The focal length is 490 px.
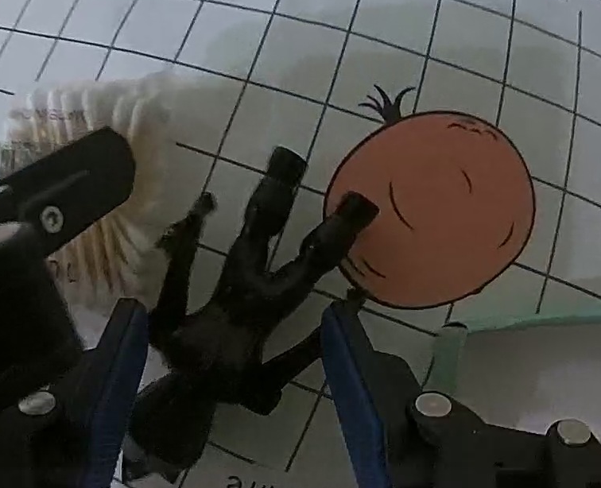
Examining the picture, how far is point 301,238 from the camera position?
0.520ft

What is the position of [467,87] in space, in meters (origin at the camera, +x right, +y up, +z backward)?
(0.061, 0.053, -0.161)

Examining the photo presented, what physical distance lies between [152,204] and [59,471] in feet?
0.356

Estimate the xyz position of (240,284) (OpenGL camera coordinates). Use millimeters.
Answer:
(-18, -13, -147)

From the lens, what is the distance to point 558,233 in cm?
15.1

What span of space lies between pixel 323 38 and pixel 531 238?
10.3 cm

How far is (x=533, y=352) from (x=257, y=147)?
11.6 cm

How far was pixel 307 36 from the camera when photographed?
169 mm

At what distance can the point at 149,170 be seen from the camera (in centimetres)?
15.7

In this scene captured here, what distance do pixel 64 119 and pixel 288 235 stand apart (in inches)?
3.49

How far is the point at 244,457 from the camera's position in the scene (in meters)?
0.147

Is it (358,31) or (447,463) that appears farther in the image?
(358,31)

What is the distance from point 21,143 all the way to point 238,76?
85 mm

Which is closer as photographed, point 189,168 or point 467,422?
point 467,422

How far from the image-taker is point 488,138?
0.517 ft

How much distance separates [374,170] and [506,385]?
0.273 feet

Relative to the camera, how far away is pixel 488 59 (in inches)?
6.35

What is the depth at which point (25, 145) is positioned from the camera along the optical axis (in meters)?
0.155

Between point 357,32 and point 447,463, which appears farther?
point 357,32

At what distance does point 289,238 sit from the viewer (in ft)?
0.521

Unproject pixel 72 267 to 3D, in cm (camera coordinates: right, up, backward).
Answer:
(-7.6, -1.0, -15.2)
